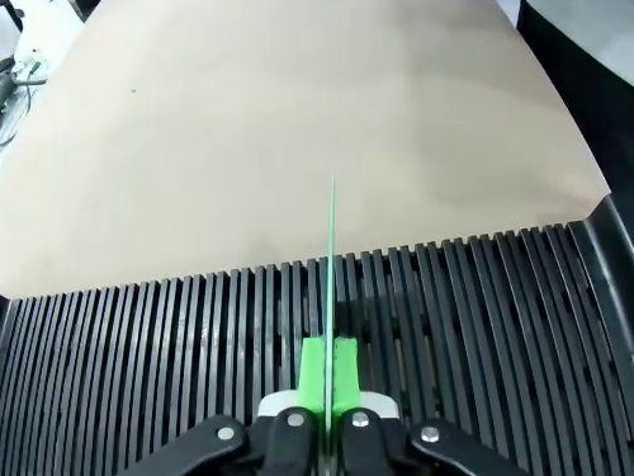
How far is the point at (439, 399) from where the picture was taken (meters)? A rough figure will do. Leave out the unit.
0.21
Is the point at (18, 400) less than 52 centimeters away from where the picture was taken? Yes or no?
Yes
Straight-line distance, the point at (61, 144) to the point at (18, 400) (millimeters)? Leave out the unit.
297
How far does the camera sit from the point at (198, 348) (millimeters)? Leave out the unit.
251
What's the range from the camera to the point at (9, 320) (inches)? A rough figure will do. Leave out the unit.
11
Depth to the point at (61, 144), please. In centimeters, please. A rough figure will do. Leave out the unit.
44
